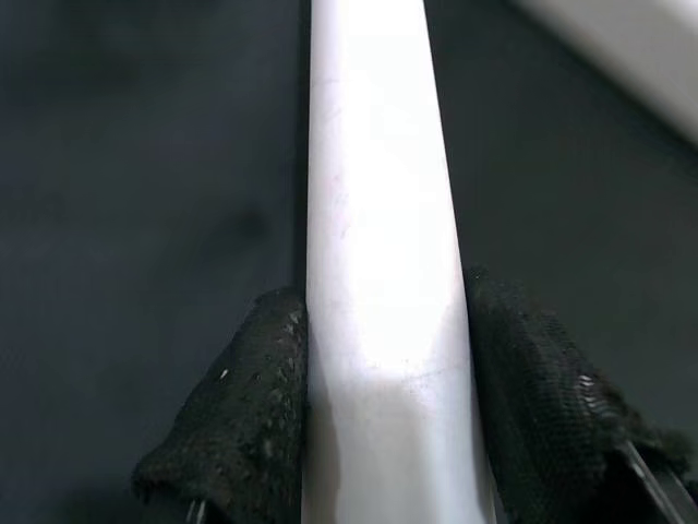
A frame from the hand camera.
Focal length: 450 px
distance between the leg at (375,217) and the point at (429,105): 4.1 centimeters.
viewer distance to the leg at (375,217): 9.3 centimeters.
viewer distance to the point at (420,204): 9.6 centimeters.
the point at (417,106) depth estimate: 11.1 centimeters.
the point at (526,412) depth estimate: 6.4 centimeters.
